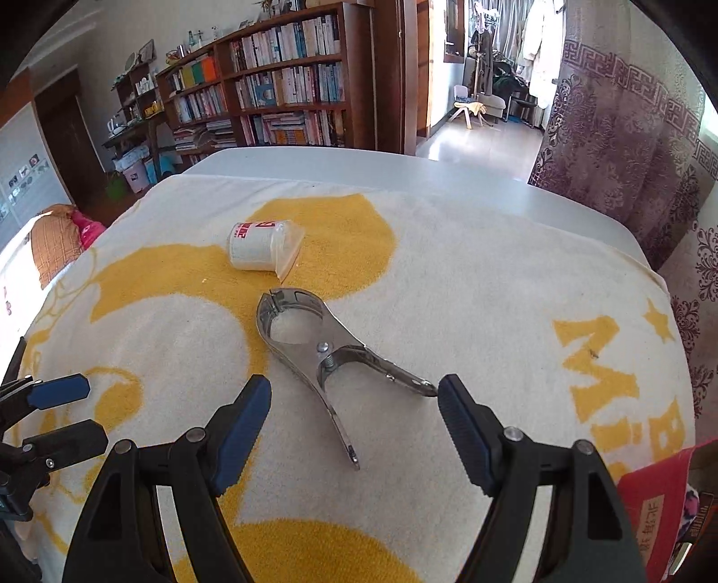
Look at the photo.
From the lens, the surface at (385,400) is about 14 cm away.
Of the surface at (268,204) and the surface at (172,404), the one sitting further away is the surface at (268,204).
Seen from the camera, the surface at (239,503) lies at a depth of 10 cm.
